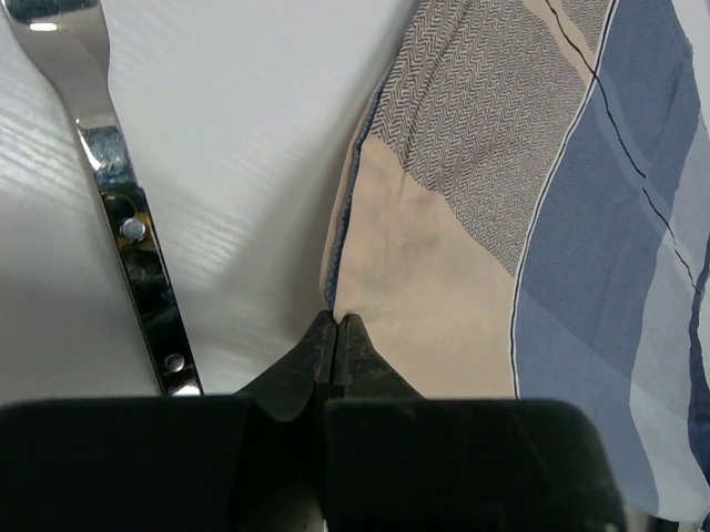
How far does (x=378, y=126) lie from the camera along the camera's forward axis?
7.43 inches

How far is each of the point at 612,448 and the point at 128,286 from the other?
0.424 metres

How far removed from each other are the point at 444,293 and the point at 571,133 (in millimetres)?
161

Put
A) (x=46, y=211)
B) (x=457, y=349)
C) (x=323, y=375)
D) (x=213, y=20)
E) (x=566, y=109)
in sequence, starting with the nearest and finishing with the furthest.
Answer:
1. (x=323, y=375)
2. (x=46, y=211)
3. (x=213, y=20)
4. (x=457, y=349)
5. (x=566, y=109)

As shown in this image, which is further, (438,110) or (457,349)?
(457,349)

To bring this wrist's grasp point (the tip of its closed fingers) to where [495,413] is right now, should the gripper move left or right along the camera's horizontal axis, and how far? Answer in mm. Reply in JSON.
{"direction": "right", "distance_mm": 16}

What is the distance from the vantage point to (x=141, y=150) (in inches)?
5.46

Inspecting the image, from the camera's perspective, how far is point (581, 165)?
0.307 meters

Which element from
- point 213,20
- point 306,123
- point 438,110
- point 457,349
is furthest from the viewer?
point 457,349

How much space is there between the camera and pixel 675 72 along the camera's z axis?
0.398 metres

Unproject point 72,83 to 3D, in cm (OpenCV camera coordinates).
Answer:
(-8.4, -5.5, 12.6)

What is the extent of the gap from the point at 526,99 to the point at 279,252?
0.182 meters

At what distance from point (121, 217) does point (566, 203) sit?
276 mm

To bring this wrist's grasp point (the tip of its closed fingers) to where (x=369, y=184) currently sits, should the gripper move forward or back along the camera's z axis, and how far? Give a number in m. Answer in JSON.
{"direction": "forward", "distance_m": 0.037}

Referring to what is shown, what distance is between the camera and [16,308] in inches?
4.83

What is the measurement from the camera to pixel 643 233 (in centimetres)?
39.2

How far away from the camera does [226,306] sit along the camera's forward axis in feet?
0.528

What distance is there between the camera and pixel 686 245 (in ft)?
1.550

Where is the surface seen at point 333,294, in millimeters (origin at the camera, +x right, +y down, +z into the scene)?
(-10, 9, 172)

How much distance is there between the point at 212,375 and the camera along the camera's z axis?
0.159 m

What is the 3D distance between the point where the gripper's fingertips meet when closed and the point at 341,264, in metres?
0.031

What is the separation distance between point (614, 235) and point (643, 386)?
18.2 cm

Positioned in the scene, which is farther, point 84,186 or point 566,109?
point 566,109

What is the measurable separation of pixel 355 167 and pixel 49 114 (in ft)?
0.347

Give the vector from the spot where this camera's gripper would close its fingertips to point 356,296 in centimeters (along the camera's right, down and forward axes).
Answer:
(0.5, -0.6, 3.1)

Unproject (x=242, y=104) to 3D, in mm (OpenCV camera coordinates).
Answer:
(-42, -61, 157)

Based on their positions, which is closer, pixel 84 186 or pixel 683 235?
pixel 84 186
